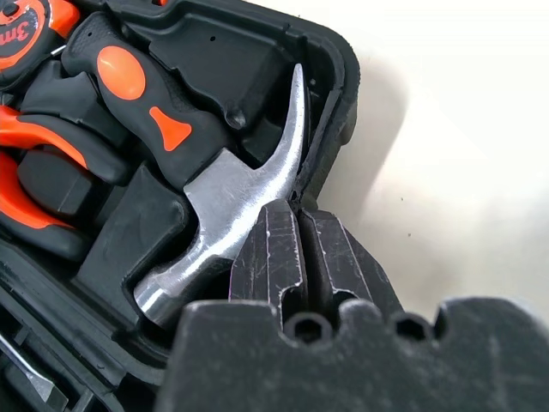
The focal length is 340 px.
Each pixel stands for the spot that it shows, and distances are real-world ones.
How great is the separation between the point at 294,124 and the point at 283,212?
0.115 ft

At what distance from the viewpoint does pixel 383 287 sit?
64mm

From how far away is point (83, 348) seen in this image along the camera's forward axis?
122mm

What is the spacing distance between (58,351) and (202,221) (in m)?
0.076

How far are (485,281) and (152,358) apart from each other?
11.6 centimetres

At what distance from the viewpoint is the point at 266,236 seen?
76mm

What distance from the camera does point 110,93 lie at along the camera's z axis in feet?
0.461

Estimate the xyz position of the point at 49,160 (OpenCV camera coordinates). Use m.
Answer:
(-0.101, -0.020, 0.151)

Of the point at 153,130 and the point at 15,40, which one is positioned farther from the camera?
the point at 15,40

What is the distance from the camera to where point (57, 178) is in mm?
145

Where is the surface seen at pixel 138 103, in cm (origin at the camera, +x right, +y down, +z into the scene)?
(-5.4, -4.1, 13.5)

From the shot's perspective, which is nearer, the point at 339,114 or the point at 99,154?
the point at 339,114

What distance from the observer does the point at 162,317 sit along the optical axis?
0.117 metres

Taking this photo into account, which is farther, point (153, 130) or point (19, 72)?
point (19, 72)

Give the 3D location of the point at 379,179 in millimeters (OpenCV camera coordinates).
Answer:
(41, -10, 129)

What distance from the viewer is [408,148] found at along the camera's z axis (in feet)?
0.422

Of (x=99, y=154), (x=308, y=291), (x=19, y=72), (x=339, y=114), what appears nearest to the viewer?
(x=308, y=291)

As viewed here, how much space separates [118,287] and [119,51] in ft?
0.322

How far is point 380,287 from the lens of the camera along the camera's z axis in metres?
0.064

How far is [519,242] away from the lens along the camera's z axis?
113mm

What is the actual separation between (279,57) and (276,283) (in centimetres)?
9.7

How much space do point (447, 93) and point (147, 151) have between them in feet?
0.405

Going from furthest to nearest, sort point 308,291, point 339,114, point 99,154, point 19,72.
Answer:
point 19,72 → point 99,154 → point 339,114 → point 308,291
